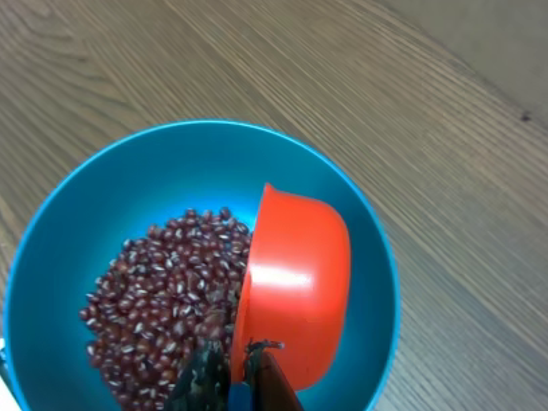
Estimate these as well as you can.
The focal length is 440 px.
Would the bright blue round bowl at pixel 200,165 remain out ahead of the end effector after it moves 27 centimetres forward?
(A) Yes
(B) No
B
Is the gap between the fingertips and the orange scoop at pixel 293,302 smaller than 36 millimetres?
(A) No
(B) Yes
B
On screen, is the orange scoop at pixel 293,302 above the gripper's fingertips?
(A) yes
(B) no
A
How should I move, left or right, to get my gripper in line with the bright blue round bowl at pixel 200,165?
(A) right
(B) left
B
